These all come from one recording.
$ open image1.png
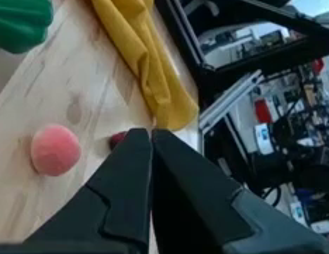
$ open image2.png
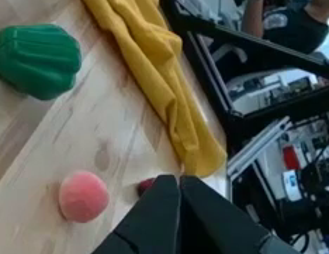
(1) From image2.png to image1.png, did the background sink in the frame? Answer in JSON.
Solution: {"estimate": "no"}
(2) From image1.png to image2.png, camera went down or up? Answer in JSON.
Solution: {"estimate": "up"}
